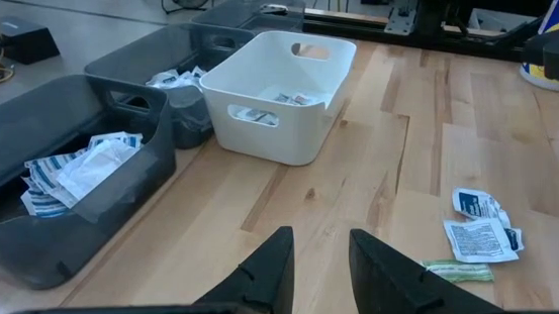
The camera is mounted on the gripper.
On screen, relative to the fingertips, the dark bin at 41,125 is higher.
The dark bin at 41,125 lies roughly 35.9 cm from the fingertips.
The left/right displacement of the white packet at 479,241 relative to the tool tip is 15.5 cm to the right.
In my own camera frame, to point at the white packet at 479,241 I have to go down.
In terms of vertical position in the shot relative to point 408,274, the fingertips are further up.
